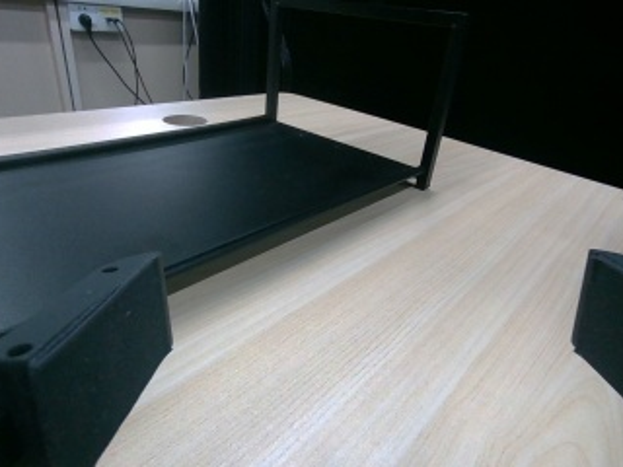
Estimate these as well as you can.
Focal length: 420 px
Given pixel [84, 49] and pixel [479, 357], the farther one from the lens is pixel [84, 49].
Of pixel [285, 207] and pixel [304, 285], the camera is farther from pixel [285, 207].
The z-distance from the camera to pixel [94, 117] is 0.432 meters.
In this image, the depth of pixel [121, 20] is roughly 1.496 meters.
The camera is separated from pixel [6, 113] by 1.367 meters.
